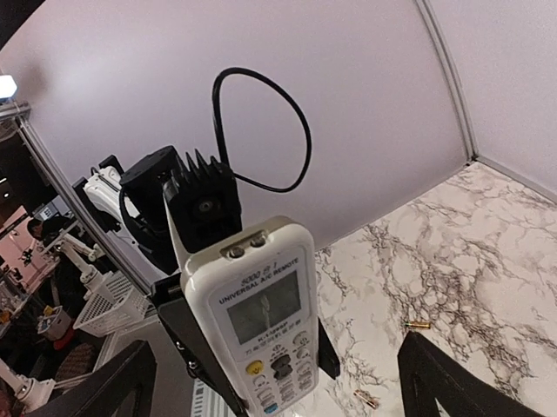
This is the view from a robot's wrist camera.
In a left-right mirrored copy of the photo, which side of the gold-tipped battery at <414, 325> is the dark display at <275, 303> on, right or left?

right

Using a heat-style depth colormap where near is light and far is dark, would the dark display or the gold-tipped battery at <414, 325> be the lighter patch? Answer the gold-tipped battery at <414, 325> or the dark display.

the dark display

If the picture were rotated 90 degrees to the right, would the gold-tipped battery at <414, 325> sit above or below the dark display?

below

